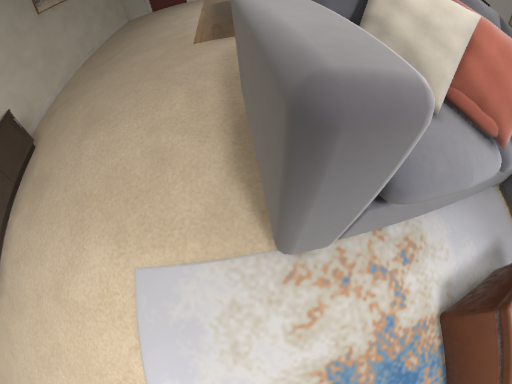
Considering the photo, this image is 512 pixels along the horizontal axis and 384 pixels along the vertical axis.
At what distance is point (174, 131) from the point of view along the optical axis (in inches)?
44.43

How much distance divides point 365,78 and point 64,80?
3.69 metres

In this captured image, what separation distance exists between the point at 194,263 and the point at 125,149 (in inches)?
32.54

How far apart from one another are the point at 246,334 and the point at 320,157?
66.4 centimetres

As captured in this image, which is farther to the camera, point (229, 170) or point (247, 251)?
point (229, 170)

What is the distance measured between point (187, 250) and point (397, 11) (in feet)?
3.41

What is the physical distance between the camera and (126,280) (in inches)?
28.81

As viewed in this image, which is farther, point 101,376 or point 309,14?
point 101,376

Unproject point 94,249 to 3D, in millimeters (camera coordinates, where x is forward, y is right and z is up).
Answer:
(800, -775, -276)

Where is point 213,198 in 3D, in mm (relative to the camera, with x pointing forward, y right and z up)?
(901, -181, -28)

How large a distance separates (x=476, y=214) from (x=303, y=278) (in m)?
1.09

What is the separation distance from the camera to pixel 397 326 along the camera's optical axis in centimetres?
57.6

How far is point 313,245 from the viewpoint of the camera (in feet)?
2.00

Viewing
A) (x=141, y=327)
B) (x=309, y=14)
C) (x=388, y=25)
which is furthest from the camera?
(x=141, y=327)

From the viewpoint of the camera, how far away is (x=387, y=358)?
518mm

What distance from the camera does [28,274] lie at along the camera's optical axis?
27.89 inches

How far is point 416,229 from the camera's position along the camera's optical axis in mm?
758

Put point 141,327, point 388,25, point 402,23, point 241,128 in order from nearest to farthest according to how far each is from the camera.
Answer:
point 402,23 → point 388,25 → point 141,327 → point 241,128

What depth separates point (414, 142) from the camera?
23.5 centimetres

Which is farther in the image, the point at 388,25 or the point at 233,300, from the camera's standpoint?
the point at 233,300

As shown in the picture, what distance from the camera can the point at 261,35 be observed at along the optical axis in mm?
282

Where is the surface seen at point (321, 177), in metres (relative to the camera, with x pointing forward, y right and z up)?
(0.274, 0.086, 0.019)

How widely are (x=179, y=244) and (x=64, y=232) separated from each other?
30.12 inches
